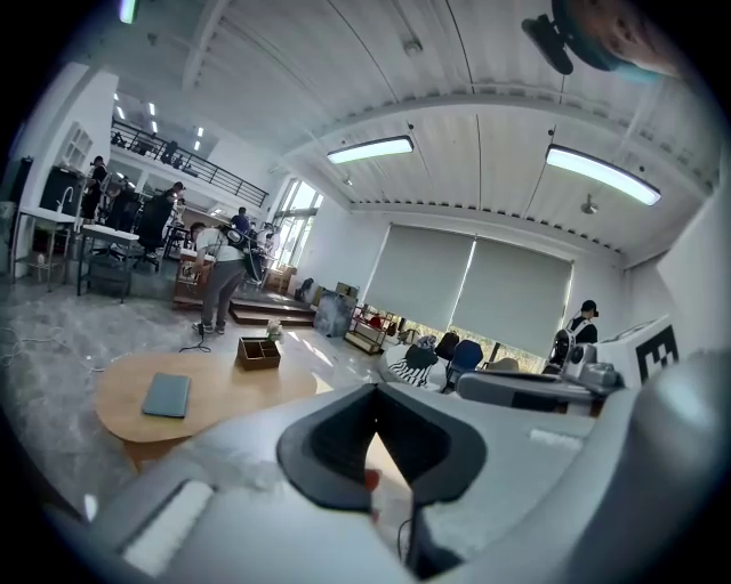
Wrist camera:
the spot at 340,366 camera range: 2.02 m
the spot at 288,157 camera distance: 2.20 m
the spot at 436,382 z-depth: 1.94 m
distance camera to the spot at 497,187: 1.74 m
